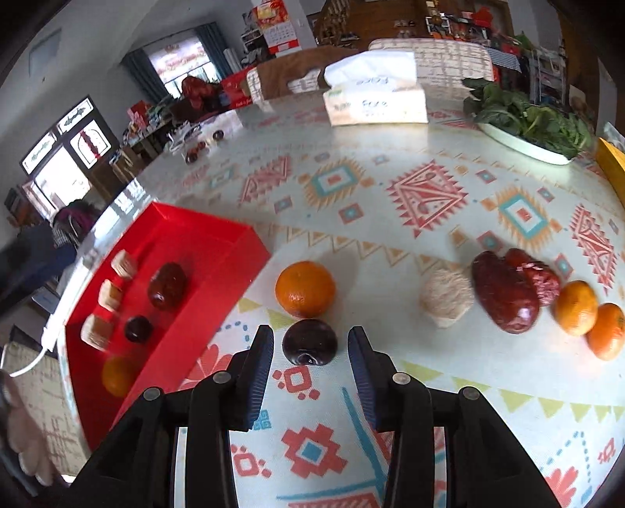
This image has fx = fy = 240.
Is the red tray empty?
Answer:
No, it has several items in it.
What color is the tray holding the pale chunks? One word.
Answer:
Red
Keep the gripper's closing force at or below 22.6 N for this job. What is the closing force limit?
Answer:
The closing force limit is 22.6 N.
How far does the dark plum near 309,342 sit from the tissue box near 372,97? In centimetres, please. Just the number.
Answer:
30.4
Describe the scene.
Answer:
A black two-fingered gripper reaches over a table with a colorful patterned covering, toward a dark round item beside an orange fruit. A red tray with assorted items sits on the left, with more fruit on the right and leafy greens and tissues farther back. Behind the table are chairs, a curtained window and a dark-framed door.
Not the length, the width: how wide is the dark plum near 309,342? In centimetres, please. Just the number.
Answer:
2.9
